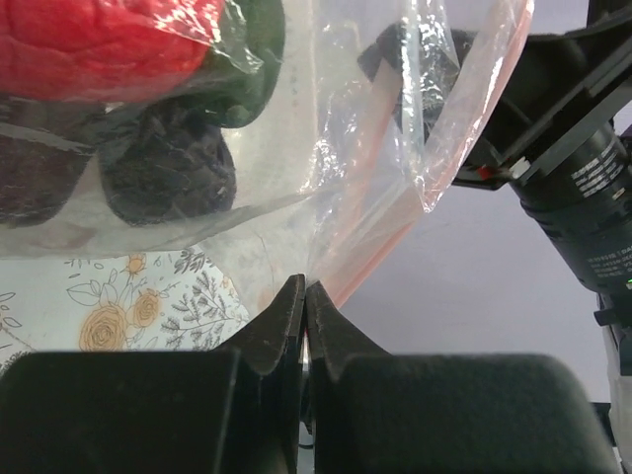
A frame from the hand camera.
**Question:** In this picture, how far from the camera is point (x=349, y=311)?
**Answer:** 30.6 inches

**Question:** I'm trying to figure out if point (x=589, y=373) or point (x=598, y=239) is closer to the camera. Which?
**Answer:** point (x=598, y=239)

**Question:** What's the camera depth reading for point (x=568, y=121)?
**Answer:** 7.3 inches

